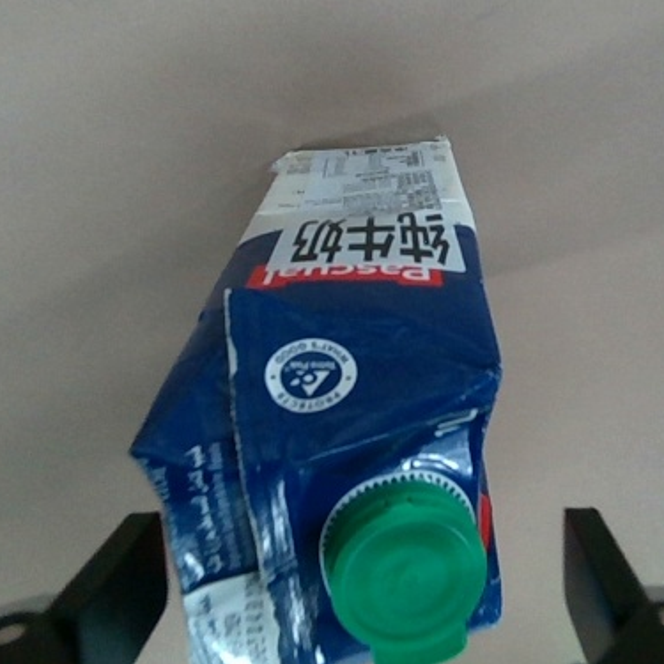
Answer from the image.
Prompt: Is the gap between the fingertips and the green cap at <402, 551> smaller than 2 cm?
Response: nope

